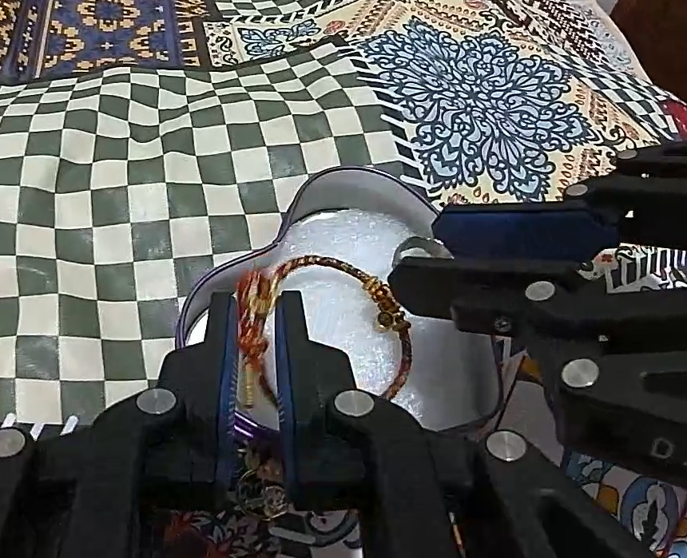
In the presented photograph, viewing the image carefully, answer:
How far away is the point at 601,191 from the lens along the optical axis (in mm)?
130

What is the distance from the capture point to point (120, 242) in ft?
0.548

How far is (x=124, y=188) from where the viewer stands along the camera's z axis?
0.170 m

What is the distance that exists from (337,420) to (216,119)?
0.159m

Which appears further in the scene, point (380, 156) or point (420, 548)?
point (380, 156)

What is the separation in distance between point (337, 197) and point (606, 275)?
4.64 inches

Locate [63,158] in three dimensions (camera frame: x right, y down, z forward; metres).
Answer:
(-0.109, -0.044, 0.165)

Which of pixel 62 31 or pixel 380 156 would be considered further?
pixel 62 31

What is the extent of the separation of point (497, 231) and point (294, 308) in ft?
0.221

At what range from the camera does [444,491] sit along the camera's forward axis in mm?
74

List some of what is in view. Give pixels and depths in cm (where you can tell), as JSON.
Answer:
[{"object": "patchwork bedspread", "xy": [69, 213], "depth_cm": 16.3}, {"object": "red-and-gold thread bracelet", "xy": [344, 265]}, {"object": "heart-shaped box", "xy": [344, 181], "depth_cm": 17.1}]

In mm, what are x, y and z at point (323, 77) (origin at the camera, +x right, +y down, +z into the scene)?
(-8, -100, 231)

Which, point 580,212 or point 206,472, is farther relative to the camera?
point 580,212

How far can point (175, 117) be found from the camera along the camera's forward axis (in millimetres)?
203

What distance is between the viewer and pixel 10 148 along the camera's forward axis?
15.5 cm

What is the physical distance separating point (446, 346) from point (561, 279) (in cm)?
5.5

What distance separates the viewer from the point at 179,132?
192 mm

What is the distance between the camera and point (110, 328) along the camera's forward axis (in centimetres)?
15.5
